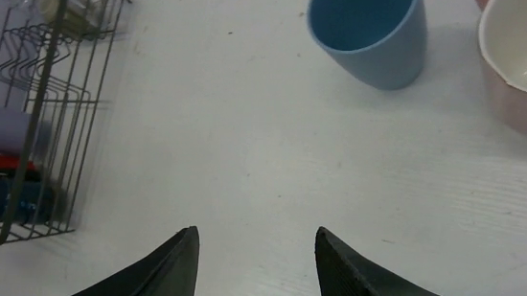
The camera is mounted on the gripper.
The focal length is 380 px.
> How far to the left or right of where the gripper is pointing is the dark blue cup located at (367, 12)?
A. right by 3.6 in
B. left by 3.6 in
A
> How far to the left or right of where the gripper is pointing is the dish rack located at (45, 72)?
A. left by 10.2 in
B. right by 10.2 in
A
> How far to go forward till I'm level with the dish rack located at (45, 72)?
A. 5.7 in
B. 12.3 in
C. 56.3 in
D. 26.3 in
B
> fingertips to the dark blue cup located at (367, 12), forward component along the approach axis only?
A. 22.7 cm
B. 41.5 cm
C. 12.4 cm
A
